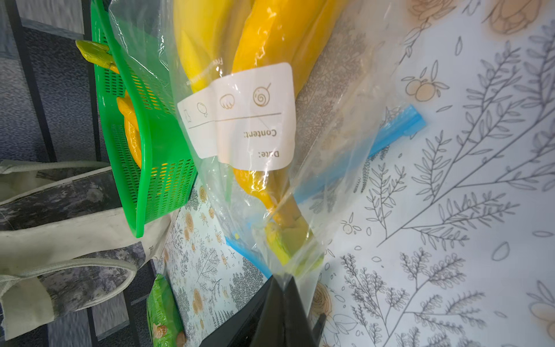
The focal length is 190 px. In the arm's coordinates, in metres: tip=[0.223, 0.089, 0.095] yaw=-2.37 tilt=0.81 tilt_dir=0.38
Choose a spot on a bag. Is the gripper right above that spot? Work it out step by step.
Bag: at (330, 143)
Where the gripper would land: (358, 226)
Gap right in the image ≈ -0.027 m
Gap up in the image ≈ 0.063 m
Image right, in the arm's axes = (cos(yaw), sin(yaw)) = (cos(-2.37), sin(-2.37)) = (-0.717, -0.697)
Image up, in the arm's axes = (-sin(yaw), cos(yaw)) = (0.697, -0.717)
Move = gap right · image right + gap up · image up = -0.027 · (-0.717, -0.697) + 0.063 · (0.697, -0.717) = (0.063, -0.026) m
Target = tip + move = (0.223, 0.089) + (0.063, -0.026) = (0.286, 0.063) m
Length of the move = √(0.063² + (-0.026)²) = 0.068 m
Lined up (within 0.02 m)? 0.068 ≥ 0.02, so no
